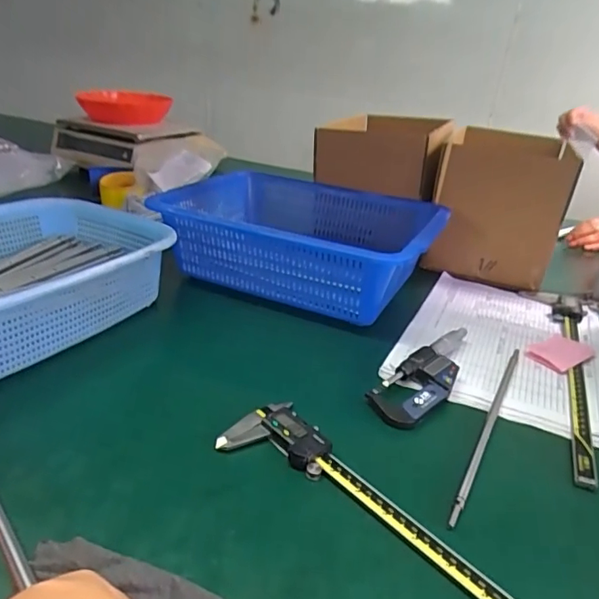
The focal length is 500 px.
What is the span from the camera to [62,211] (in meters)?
0.631

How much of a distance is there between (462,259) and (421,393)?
1.083 ft

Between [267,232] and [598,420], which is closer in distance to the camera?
[598,420]

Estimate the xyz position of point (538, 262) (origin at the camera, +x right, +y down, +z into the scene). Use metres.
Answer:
(0.338, -0.052, 0.710)

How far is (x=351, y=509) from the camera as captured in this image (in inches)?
14.25

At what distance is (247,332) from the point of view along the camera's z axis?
59.8 cm

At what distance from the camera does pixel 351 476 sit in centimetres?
38.1

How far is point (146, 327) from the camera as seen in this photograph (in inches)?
22.95

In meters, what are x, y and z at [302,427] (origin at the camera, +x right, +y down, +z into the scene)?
(0.002, 0.106, 0.415)

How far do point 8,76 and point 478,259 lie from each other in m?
1.595

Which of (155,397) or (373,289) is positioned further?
(373,289)

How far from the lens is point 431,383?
0.483 metres

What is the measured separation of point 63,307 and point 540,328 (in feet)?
1.784

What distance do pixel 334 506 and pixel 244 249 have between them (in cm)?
32.9

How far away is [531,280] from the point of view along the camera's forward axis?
72.3 cm

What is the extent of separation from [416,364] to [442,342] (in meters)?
0.058

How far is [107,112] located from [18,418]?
2.353ft

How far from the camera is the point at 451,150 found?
70.8cm

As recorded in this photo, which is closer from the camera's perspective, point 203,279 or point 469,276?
point 203,279

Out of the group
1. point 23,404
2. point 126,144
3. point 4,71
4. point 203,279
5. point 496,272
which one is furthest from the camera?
point 4,71

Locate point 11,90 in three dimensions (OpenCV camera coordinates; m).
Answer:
(-0.918, -0.667, 1.603)

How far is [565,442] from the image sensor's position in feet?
1.448

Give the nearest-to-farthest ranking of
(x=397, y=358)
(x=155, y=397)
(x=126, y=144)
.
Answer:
1. (x=155, y=397)
2. (x=397, y=358)
3. (x=126, y=144)
